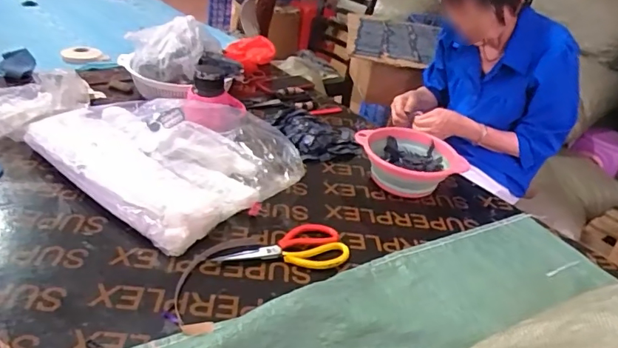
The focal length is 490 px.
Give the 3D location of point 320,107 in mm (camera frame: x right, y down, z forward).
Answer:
(30, -173, 1290)

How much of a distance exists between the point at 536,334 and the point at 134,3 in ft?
5.993

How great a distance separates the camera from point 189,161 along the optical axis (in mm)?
879

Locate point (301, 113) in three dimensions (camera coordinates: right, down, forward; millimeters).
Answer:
(-16, -137, 1122)

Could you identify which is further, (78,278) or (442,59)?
(442,59)

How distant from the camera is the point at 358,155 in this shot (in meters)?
1.106

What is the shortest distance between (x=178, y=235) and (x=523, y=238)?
61.1 cm

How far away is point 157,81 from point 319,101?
423mm

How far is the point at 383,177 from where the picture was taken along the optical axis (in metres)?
0.994

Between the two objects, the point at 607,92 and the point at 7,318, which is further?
the point at 607,92

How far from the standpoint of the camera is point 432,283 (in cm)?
76.2

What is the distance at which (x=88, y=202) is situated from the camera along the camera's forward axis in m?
0.823

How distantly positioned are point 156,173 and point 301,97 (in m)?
0.568

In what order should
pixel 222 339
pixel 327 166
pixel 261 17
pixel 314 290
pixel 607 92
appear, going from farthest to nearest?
pixel 261 17
pixel 607 92
pixel 327 166
pixel 314 290
pixel 222 339

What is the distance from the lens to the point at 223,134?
0.960 metres

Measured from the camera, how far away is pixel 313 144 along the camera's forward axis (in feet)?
3.494

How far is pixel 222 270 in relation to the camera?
0.727m

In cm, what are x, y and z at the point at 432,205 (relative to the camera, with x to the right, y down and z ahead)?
(24.3, 6.2, 96.7)

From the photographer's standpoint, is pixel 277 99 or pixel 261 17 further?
pixel 261 17

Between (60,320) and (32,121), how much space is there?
0.443m

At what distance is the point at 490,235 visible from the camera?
2.934 feet

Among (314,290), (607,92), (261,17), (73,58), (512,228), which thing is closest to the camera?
(314,290)

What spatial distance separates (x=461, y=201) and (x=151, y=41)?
0.781 m
